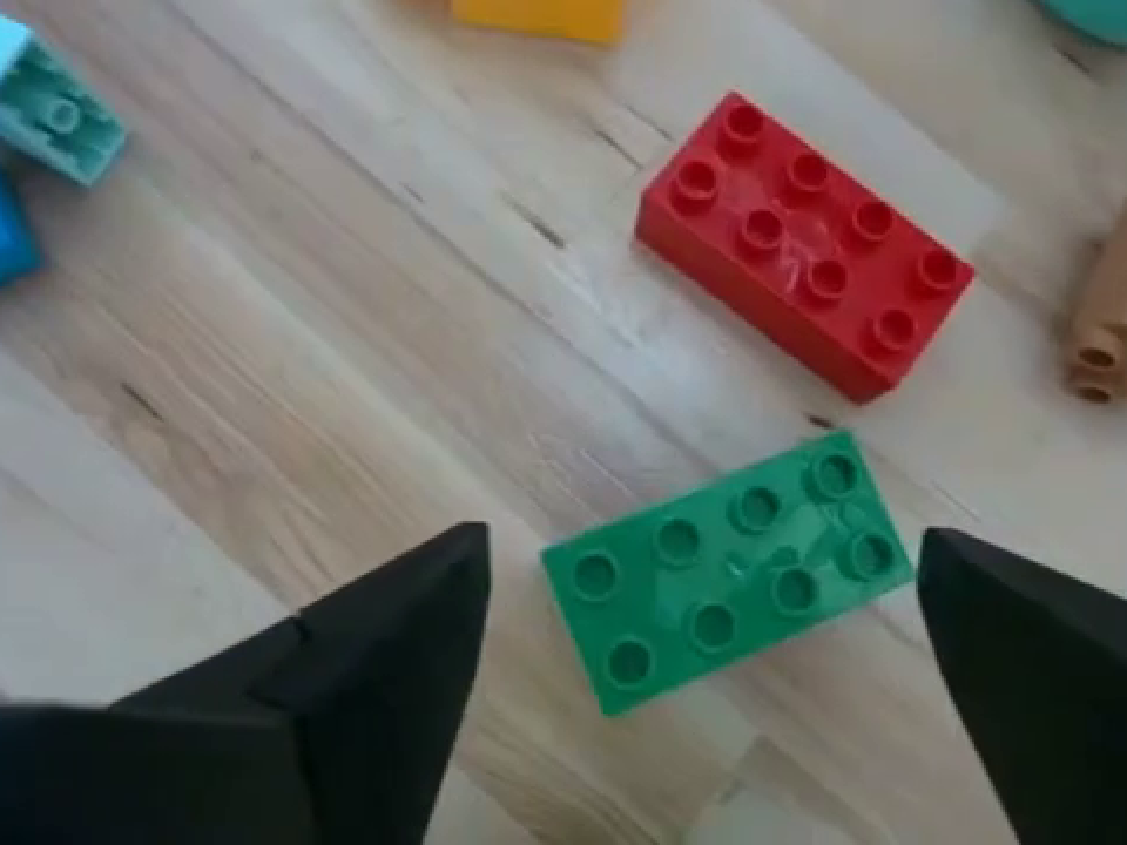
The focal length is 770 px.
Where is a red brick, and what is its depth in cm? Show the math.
Location: (804, 242)
Edge pixels: (675, 156), (927, 344)
Size in pixels = sqrt((927 - 675)^2 + (344 - 156)^2) = 314 px
Physical size: about 6.3 cm
Distance from the camera = focal length * physical size / size in pixels = 770 * 6.3 / 314 = 15.4 cm
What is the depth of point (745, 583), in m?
0.137
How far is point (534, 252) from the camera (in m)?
0.169
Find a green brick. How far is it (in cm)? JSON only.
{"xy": [724, 595], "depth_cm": 13.6}
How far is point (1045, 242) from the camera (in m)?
0.182
